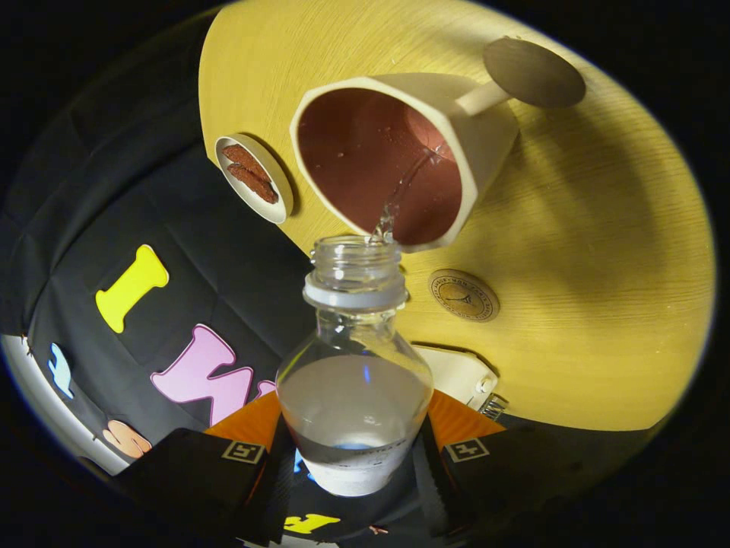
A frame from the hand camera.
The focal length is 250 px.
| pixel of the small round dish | (253,179) |
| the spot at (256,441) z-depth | 6.9 centimetres |
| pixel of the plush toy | No plush toy visible |
